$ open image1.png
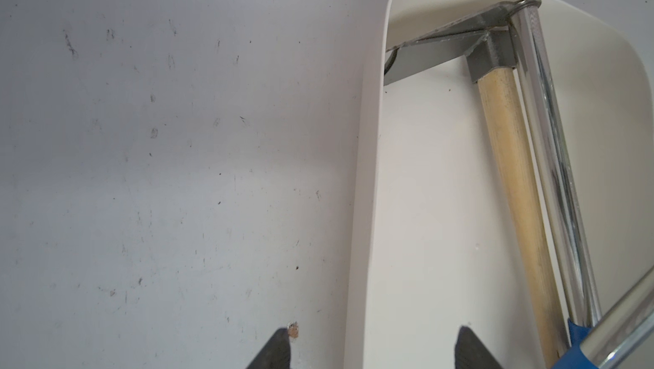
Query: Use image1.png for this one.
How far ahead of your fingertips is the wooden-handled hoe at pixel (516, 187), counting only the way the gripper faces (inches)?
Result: 5.9 inches.
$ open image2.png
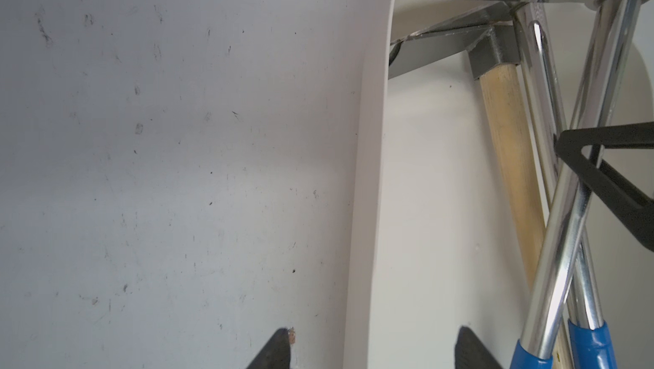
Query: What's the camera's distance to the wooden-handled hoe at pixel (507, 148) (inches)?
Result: 9.7 inches.
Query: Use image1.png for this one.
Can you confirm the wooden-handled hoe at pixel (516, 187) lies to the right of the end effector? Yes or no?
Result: Yes.
